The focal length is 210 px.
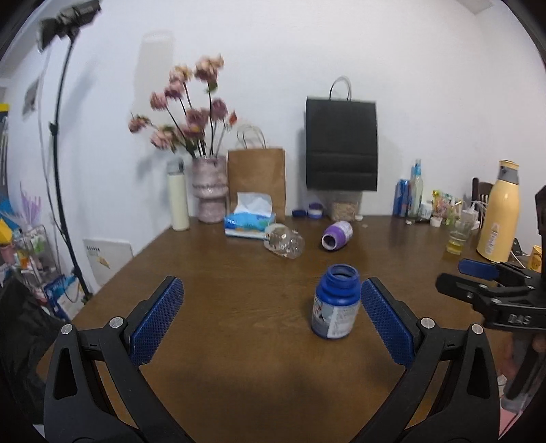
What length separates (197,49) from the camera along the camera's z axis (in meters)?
0.64

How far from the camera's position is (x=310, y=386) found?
18.0 cm

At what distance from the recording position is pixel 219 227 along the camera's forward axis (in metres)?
0.70

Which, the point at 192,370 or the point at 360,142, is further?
the point at 360,142

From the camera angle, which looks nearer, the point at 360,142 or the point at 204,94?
the point at 360,142

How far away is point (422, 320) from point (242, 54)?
0.94 metres

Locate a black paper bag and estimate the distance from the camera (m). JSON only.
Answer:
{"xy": [341, 146], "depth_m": 0.652}

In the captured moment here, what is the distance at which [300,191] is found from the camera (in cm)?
83.1

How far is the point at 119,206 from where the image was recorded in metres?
0.84

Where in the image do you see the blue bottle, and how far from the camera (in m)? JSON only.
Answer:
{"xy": [336, 303], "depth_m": 0.233}

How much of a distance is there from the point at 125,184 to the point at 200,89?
554mm

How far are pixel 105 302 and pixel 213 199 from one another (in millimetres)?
509

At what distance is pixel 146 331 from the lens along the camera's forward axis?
0.213 feet

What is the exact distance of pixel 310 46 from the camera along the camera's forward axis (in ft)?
2.10

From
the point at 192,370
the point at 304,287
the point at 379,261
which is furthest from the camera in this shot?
the point at 379,261

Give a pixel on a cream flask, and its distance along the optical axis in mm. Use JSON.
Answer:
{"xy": [177, 199], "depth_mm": 638}

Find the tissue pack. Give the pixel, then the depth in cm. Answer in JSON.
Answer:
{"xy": [250, 222], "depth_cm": 59.8}

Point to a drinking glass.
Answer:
[457,238]

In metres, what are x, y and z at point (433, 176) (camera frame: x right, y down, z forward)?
(0.795, -0.205, 0.799)

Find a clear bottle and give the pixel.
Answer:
[285, 241]

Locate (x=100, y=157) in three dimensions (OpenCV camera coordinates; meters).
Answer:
(-0.860, -0.301, 0.763)

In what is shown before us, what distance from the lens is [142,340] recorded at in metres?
0.06

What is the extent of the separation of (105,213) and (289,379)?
1.13 meters
